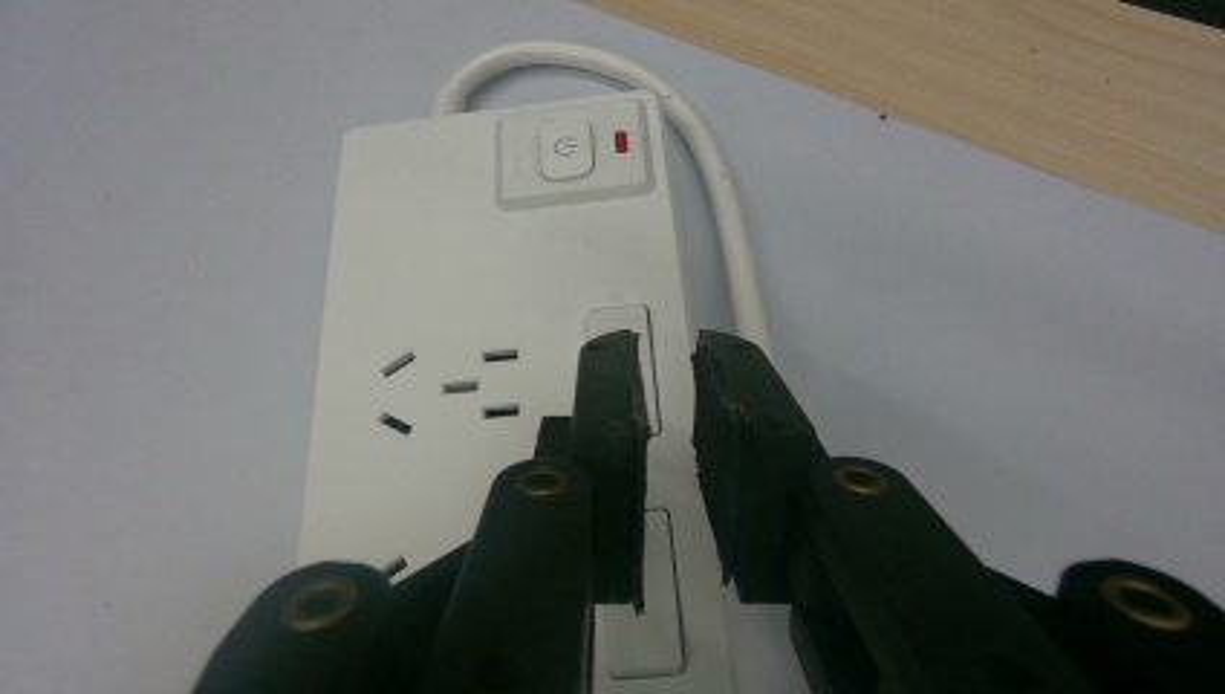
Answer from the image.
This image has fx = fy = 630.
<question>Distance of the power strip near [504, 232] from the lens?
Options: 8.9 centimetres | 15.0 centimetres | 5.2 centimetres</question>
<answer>15.0 centimetres</answer>
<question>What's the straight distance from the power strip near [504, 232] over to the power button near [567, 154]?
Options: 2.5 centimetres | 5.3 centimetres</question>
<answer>2.5 centimetres</answer>
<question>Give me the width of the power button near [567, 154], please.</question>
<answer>1.3 centimetres.</answer>
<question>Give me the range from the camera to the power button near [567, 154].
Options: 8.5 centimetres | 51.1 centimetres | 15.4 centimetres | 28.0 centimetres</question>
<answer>15.4 centimetres</answer>
